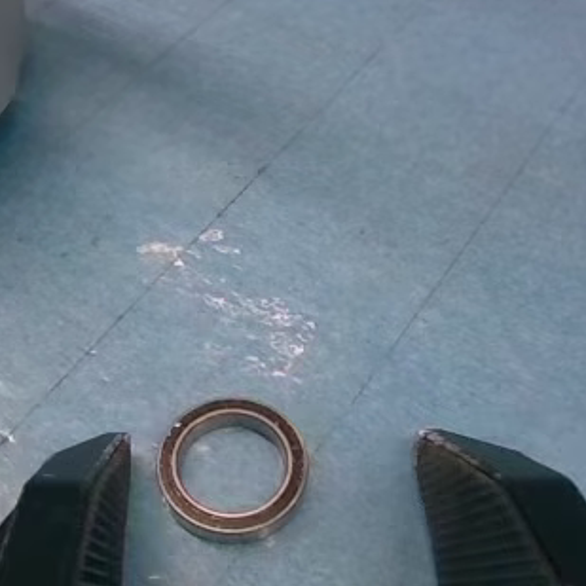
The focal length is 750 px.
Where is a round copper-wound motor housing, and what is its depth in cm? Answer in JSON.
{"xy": [258, 524], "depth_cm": 10.0}
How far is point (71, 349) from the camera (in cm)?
12.0
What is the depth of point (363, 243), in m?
0.130
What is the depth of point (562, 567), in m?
0.069
